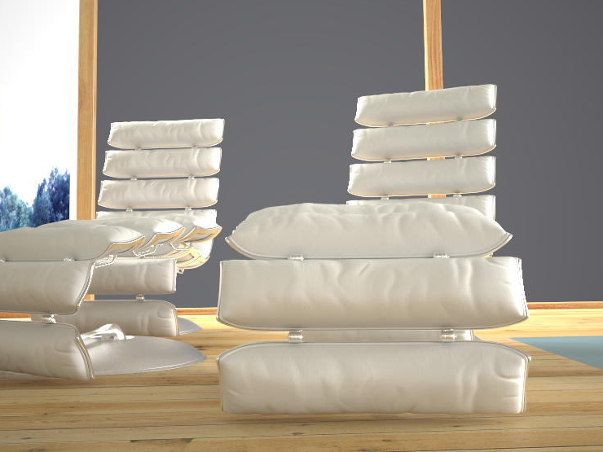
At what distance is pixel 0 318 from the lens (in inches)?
147

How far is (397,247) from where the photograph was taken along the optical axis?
1.43m

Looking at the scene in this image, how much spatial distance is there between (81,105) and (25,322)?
7.16 feet

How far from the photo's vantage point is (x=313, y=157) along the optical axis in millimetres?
3890

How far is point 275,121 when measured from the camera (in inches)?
153

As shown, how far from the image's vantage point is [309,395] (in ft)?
4.29

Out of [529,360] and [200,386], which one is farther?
[200,386]

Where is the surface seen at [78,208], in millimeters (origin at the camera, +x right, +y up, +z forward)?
(-1168, 95, 3784)

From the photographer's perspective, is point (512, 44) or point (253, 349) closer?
point (253, 349)

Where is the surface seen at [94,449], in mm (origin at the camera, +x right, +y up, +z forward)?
(-333, -360, 1176)

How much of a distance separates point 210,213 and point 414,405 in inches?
81.9

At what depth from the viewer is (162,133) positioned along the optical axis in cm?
344

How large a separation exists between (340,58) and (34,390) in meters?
2.70

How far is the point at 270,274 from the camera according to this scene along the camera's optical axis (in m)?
1.33

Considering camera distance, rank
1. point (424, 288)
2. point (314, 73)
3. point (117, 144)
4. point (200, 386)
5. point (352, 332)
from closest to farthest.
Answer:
1. point (424, 288)
2. point (200, 386)
3. point (352, 332)
4. point (117, 144)
5. point (314, 73)

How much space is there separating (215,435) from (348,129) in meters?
2.82

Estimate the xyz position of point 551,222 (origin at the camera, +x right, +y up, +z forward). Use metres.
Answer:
(1.37, 0.02, 3.95)

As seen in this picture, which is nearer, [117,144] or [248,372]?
[248,372]

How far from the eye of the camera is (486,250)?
1420 millimetres

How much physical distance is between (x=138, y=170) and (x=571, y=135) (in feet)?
7.71

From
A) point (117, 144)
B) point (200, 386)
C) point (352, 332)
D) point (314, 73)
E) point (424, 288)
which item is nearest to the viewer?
point (424, 288)

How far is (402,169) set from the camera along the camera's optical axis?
277cm

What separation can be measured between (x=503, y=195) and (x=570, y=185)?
384 mm
